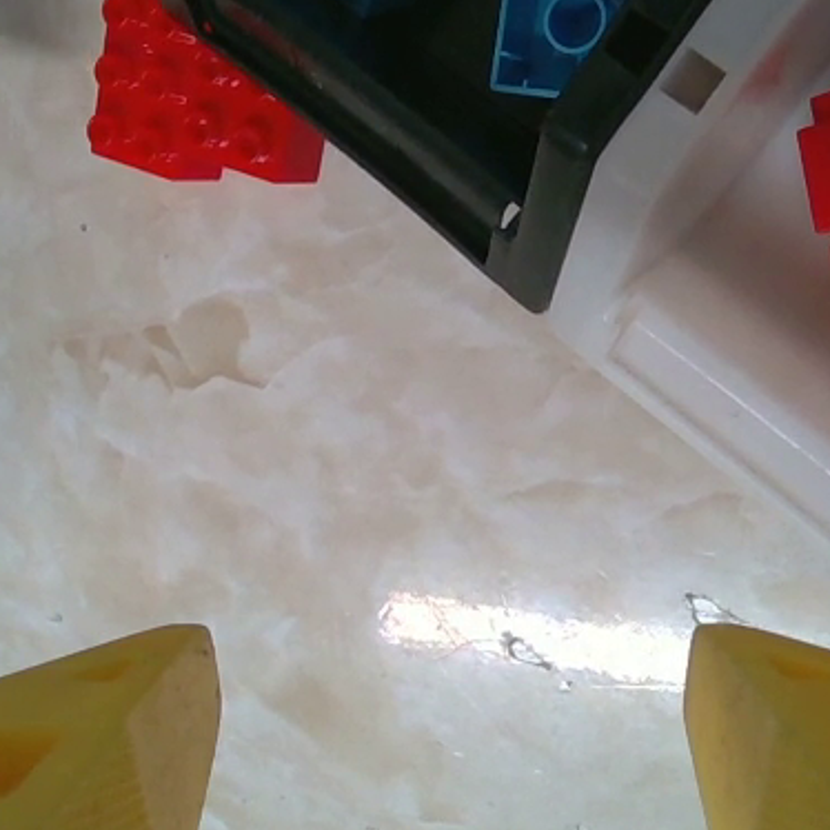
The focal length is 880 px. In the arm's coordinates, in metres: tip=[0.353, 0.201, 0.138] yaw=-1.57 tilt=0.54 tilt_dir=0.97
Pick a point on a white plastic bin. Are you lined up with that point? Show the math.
White plastic bin: at (800, 458)
Going straight down, the gripper lands at: (659, 440)
Offset right in the image ≈ 0.028 m
Offset up in the image ≈ 0.003 m
Image right, in the arm's axes = (cos(yaw), sin(yaw)) = (cos(-1.57), sin(-1.57)) = (0.001, -1.000)
Image up, in the arm's axes = (-sin(yaw), cos(yaw)) = (1.000, 0.001)
Move = offset right × image right + offset up × image up = 0.028 × (0.001, -1.000) + 0.003 × (1.000, 0.001) = (0.003, -0.028) m
Target = tip + move = (0.353, 0.201) + (0.003, -0.028) = (0.356, 0.173) m
Length of the move = √(0.003² + (-0.028)²) = 0.028 m
Lined up (within 0.02 m)? 0.028 ≥ 0.02, so no
